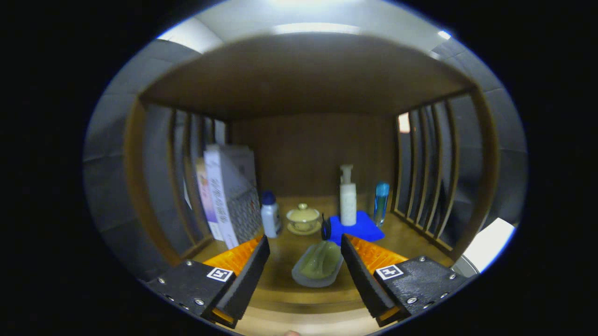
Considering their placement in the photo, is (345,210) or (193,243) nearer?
(193,243)

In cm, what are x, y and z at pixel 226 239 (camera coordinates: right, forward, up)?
(-16.0, 26.5, -15.7)

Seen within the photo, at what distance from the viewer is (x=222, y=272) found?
6.4 centimetres

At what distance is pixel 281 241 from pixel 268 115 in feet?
1.27

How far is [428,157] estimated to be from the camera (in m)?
0.26

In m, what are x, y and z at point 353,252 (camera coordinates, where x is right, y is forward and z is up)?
(0.041, 0.105, -0.074)

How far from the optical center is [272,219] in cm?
33.5

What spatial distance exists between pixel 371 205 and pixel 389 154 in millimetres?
198

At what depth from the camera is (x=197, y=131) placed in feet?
0.93

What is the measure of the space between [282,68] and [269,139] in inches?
11.34

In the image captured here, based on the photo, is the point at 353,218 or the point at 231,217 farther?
the point at 353,218

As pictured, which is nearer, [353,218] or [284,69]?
[284,69]

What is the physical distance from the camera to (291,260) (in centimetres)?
26.2

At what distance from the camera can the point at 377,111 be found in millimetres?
360

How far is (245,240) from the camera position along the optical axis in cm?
30.5

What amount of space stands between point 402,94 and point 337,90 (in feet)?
0.45

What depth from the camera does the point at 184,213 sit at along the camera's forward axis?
234 millimetres
